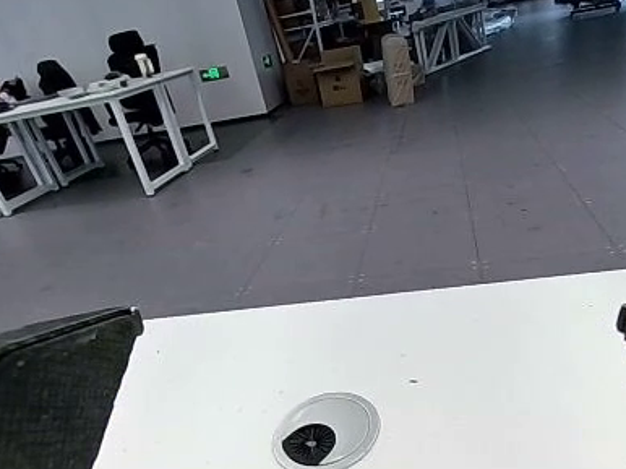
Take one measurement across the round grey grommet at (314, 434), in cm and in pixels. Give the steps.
Actual size ≈ 6.1 cm
Endpoints: (274, 434), (377, 434)
Size in pixels = 377 - 274 = 103 px
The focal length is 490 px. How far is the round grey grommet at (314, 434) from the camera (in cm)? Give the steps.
Depth = focal length × actual size / size in pixels = 490 × 6.1 / 103 = 29.0 cm
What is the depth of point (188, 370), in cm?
35.5
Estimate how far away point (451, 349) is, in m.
0.324
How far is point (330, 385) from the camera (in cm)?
31.4
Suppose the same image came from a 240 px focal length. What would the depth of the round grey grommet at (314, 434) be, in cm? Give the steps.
Depth = focal length × actual size / size in pixels = 240 × 6.1 / 103 = 14.2 cm
